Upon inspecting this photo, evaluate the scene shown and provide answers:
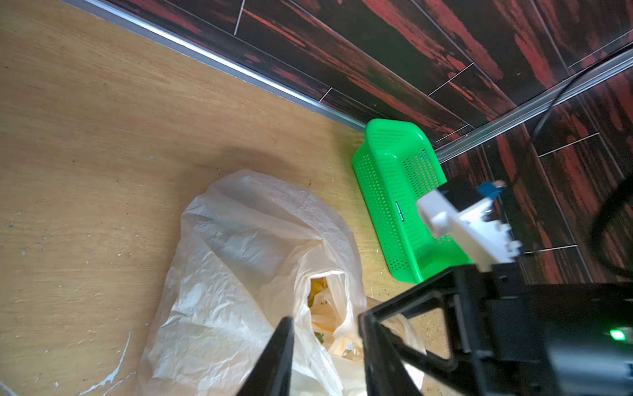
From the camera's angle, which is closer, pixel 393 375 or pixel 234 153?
pixel 393 375

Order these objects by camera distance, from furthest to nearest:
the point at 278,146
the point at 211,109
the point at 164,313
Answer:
the point at 278,146 → the point at 211,109 → the point at 164,313

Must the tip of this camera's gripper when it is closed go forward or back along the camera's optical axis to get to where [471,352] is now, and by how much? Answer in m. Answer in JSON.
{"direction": "forward", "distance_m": 0.024}

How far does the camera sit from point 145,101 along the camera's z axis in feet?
1.098

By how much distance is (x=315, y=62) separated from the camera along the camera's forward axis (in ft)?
1.507

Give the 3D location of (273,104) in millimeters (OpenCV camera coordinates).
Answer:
(-108, -192, 474)

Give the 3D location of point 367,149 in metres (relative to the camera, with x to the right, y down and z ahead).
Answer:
(0.093, -0.101, 0.477)

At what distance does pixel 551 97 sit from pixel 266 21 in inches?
27.98

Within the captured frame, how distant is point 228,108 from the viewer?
41.1 centimetres

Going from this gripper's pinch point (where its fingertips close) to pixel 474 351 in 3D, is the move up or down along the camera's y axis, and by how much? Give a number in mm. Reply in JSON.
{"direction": "down", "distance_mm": 25}

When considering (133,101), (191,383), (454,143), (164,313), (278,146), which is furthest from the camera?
(454,143)

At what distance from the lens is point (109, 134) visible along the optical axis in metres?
0.296

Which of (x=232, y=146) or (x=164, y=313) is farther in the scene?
(x=232, y=146)

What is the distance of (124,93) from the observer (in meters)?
0.322

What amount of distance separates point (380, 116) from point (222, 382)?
0.620 meters

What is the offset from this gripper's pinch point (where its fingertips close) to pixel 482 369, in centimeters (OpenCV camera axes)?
(8.1, 3.1, 1.9)

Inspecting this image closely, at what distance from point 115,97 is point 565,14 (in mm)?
761

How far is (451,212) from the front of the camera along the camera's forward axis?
0.172 metres

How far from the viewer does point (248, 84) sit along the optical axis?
45.3 cm

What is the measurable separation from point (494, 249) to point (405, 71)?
1.476ft

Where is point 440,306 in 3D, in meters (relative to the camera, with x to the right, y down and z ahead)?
(0.085, 0.072, 0.162)

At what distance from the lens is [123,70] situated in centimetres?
33.2

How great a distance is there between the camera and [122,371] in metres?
0.237

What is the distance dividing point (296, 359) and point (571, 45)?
741 mm

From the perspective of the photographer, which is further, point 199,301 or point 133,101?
point 133,101

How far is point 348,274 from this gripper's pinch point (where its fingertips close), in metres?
0.131

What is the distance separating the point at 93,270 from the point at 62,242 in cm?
4.2
